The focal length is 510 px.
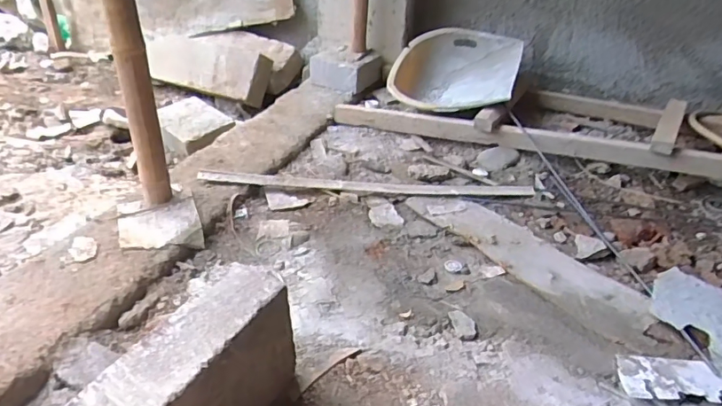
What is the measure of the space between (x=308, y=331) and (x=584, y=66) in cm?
137.1

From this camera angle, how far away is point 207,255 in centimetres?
106.9

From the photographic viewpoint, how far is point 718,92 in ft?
5.160

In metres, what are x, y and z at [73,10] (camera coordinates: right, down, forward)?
(-1.287, -0.863, 2.266)

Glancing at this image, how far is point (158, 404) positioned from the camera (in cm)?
55.2

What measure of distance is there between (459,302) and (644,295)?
0.371 meters

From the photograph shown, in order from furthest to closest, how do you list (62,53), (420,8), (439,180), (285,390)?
(62,53), (420,8), (439,180), (285,390)

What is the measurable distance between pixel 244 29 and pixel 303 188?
3.519 ft

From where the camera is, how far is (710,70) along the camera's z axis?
5.104ft

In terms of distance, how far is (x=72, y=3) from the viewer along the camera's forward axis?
2256 mm

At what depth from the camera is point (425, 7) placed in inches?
77.36

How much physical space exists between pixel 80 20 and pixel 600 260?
2.333 meters

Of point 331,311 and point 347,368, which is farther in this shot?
point 331,311

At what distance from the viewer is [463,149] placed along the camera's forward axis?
5.009ft

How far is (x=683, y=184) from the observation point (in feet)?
4.635

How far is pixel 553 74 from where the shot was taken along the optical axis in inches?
69.44

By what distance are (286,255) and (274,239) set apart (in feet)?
0.186

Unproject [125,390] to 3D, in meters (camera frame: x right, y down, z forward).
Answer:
(-0.264, 0.210, 0.567)

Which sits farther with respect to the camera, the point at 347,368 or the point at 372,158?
the point at 372,158

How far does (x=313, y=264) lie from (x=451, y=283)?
0.936 feet

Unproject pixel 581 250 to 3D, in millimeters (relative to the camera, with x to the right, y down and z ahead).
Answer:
(494, 106, 1135)

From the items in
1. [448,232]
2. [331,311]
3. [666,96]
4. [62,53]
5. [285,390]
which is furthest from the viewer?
[62,53]

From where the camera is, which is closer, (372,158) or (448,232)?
(448,232)
